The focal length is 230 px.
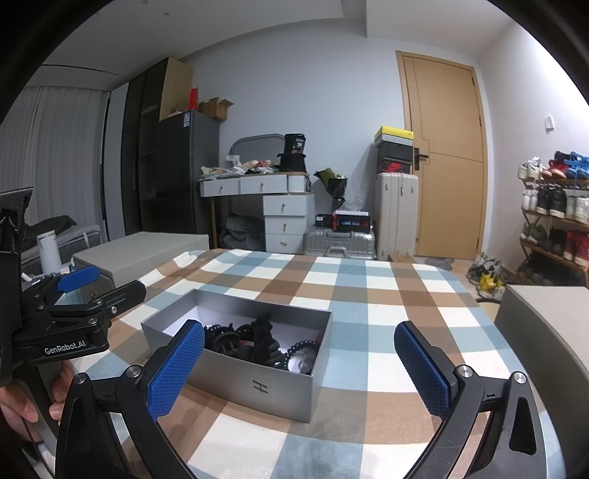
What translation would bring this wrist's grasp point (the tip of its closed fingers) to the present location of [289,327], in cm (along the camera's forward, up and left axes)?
(11.6, -4.3, 1.4)

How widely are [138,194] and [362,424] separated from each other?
9.235ft

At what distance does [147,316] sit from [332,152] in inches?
78.68

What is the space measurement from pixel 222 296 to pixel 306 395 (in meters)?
0.160

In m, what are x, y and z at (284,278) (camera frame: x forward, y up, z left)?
(0.478, -0.046, 0.035)

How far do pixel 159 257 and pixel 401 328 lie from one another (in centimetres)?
56.8

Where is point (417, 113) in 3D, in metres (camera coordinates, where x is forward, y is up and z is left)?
(1.617, 1.341, -1.096)

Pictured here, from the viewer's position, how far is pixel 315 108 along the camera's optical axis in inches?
71.43

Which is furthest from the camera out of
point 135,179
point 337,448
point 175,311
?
point 135,179

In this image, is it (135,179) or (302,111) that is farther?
(135,179)

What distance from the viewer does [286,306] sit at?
0.239 meters

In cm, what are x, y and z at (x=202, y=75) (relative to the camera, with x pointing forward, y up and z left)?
(190.1, 218.3, 118.5)

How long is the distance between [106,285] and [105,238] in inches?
117.54

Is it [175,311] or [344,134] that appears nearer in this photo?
[175,311]

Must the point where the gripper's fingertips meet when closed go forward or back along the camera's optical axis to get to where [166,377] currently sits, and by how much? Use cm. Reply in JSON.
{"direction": "back", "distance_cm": 6.4}

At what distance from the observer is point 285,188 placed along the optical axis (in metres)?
1.642

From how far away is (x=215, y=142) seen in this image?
80.30 inches

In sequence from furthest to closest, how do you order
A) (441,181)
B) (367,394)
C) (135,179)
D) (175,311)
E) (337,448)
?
(135,179) → (441,181) → (175,311) → (367,394) → (337,448)

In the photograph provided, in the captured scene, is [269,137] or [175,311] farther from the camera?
[269,137]

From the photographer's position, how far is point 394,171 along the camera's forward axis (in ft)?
4.950

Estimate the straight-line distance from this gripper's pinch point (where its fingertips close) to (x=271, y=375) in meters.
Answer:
0.059

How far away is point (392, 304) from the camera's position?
1.178ft

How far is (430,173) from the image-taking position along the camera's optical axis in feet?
5.809

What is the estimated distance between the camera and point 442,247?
194.1 centimetres

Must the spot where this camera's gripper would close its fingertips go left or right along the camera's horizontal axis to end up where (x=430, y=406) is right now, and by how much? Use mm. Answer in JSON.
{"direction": "right", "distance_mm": 48}

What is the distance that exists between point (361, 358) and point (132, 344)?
30.3cm

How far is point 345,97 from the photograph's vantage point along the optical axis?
5.642ft
